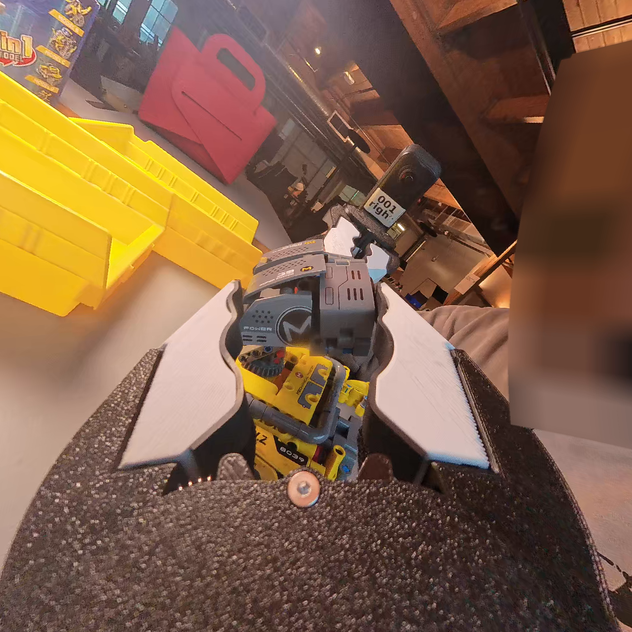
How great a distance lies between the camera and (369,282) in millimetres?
131

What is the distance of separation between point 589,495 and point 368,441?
337mm

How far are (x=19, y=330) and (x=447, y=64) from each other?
4.710 metres

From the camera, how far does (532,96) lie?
10.756ft

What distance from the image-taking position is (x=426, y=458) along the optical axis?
0.062 m

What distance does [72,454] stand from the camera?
6.1 cm

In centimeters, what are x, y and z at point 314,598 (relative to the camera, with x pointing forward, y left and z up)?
(4.0, 0.0, -4.1)

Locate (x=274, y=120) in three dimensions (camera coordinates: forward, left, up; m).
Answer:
(0.876, 0.133, 0.621)

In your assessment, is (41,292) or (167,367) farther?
(41,292)

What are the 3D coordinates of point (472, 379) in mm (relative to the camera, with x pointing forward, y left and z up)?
(82, -45, -18)

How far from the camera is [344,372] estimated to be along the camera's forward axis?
18.3 centimetres

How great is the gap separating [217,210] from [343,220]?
0.420 meters

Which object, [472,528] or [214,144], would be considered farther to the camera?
[214,144]

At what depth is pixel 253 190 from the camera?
54.47 inches

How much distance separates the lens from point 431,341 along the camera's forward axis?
0.096m

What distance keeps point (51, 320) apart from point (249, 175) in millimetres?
4412

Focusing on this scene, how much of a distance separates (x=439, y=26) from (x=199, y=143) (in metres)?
3.857

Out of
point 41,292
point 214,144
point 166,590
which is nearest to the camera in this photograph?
point 166,590

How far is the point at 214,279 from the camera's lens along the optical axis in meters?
0.473

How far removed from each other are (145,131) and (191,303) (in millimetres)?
670

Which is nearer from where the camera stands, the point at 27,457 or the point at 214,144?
the point at 27,457

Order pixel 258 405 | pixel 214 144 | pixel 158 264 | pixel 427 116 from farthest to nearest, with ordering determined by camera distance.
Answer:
pixel 427 116 → pixel 214 144 → pixel 158 264 → pixel 258 405

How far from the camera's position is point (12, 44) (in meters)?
0.340
